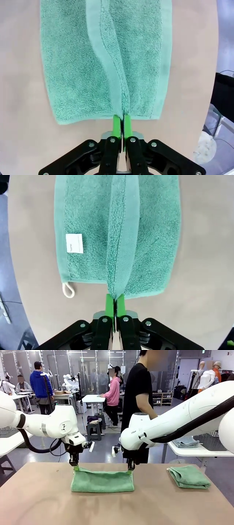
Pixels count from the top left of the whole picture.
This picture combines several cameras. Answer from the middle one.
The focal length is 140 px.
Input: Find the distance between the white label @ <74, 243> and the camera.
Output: Its depth is about 21.6 centimeters.
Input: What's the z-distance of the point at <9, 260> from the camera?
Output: About 113.9 centimeters.
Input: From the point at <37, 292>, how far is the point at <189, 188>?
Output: roughly 34.1 centimeters
